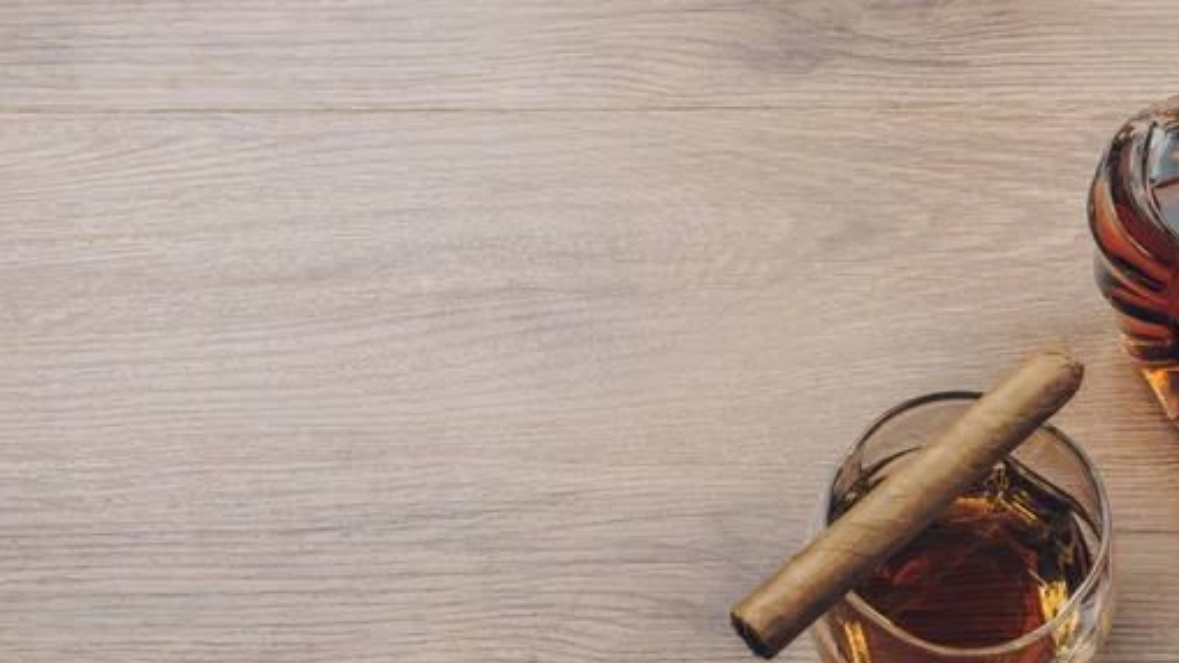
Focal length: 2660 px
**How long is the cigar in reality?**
Approx. 11.6 cm.

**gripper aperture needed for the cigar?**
Approx. 1.7 cm.

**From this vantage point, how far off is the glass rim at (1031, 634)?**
Approx. 71.4 cm.

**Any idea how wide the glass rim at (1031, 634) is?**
Approx. 7.7 cm.

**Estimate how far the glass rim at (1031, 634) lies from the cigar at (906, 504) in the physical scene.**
Approx. 4.8 cm.

